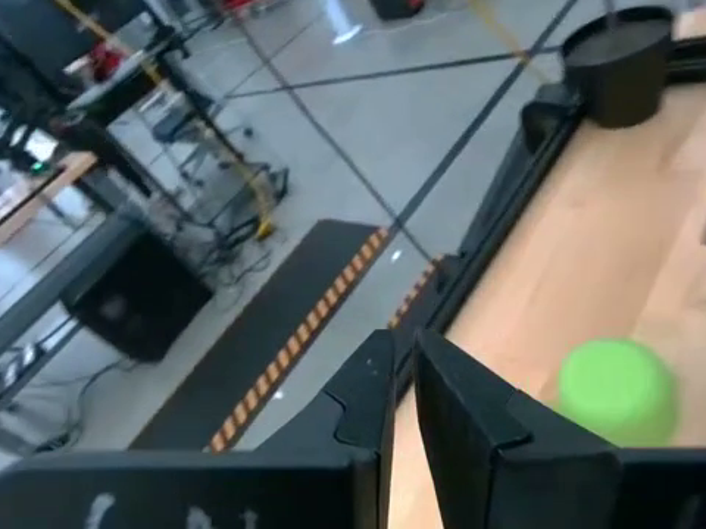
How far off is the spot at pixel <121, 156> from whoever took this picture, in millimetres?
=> 2603 millimetres
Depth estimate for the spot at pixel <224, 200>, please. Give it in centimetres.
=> 297.3 centimetres
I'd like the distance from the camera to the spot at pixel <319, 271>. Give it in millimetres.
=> 2144 millimetres
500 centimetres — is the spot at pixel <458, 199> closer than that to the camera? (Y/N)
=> Y
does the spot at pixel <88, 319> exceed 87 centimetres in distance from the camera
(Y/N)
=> Y
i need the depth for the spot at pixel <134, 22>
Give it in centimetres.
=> 233.4 centimetres
